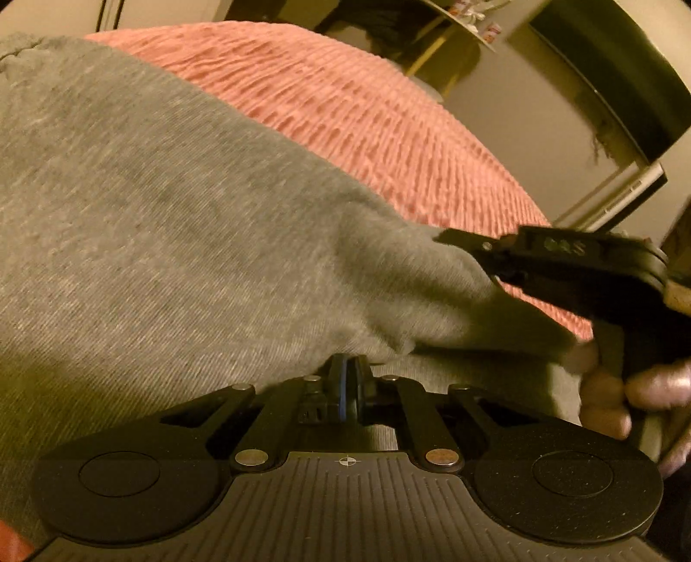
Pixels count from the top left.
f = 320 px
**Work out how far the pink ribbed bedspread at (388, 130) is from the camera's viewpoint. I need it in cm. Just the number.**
32.4

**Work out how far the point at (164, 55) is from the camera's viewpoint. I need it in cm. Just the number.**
20.9

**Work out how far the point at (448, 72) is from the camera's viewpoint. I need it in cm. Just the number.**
141.4

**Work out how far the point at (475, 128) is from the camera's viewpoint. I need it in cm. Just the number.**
159.2

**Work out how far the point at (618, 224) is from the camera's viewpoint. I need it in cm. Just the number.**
128.5

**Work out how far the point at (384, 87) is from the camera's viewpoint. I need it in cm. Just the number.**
38.5

